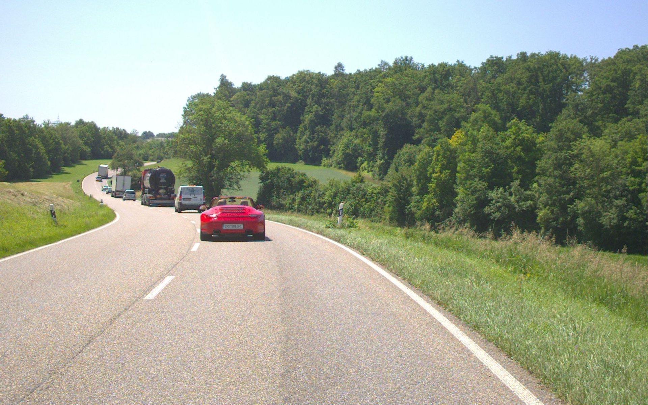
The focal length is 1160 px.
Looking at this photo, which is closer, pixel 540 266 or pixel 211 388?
pixel 211 388

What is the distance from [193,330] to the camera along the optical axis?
1215 cm

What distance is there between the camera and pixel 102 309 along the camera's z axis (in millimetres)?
14179

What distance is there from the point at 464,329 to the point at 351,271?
27.7ft

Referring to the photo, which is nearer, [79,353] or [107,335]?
[79,353]

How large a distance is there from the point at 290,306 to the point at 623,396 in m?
7.49

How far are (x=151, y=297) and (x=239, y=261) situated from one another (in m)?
7.46

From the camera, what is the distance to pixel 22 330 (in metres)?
12.1

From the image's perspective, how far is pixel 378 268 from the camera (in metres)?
21.3

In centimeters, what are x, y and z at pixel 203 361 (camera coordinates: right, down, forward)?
(-103, 140, 1002)

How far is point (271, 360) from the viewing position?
10.0 meters

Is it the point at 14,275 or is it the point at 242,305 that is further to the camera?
the point at 14,275

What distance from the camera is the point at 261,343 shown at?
11120 mm

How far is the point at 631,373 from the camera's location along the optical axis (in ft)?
28.2

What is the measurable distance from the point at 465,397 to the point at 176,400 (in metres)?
2.09

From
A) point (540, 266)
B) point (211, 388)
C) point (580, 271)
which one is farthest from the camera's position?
point (540, 266)

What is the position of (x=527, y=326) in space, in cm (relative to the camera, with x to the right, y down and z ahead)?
(204, 127, 1150)

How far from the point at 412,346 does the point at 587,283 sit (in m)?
10.8

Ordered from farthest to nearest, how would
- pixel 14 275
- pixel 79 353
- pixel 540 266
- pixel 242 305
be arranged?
pixel 540 266 → pixel 14 275 → pixel 242 305 → pixel 79 353

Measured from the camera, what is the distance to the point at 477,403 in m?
7.99

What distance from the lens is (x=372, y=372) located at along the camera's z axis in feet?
31.2

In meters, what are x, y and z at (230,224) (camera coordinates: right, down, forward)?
(-2.50, 0.70, 31.52)

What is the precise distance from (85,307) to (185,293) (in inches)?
84.4
